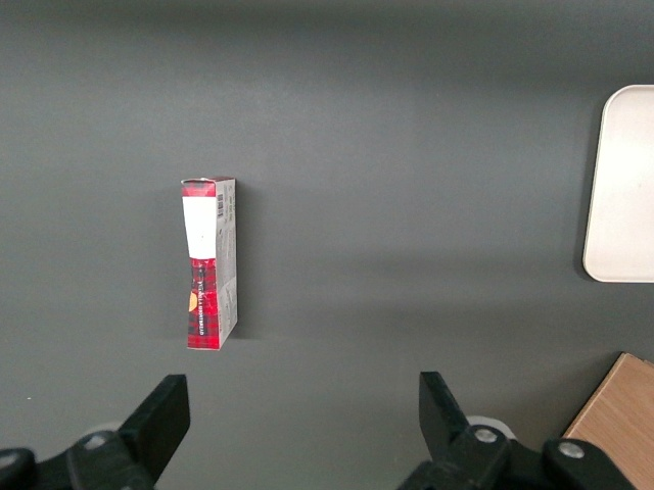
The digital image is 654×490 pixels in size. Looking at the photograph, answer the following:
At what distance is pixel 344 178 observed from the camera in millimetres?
527

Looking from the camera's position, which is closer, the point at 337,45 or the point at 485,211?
the point at 337,45

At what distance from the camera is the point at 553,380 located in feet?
1.919

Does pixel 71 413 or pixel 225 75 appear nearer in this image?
pixel 225 75

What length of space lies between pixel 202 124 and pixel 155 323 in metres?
0.283

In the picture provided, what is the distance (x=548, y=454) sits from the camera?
3.63 inches

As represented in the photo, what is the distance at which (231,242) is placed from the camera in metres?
0.509

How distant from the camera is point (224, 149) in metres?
0.517

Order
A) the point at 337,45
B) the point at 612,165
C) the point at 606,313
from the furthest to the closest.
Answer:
the point at 606,313 → the point at 612,165 → the point at 337,45

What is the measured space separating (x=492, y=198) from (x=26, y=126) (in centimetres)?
61.7

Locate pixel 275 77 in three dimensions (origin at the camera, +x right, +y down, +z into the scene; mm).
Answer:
(-69, -220, 501)

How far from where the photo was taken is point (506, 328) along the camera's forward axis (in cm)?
56.9

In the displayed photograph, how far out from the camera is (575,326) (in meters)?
0.571

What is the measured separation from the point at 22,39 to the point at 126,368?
44.6cm

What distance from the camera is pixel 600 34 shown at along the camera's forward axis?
1.633 feet

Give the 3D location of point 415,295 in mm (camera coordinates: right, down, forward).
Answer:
(120, 64, 558)

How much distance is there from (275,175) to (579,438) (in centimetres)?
58.7

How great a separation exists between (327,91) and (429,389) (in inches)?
17.93

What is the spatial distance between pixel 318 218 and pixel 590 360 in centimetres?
45.2

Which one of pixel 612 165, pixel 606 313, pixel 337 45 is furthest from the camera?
pixel 606 313

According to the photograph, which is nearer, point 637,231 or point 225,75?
point 225,75

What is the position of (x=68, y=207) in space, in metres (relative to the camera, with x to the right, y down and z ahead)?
(-0.348, -0.057, 0.526)

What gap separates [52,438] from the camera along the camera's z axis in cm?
59.7
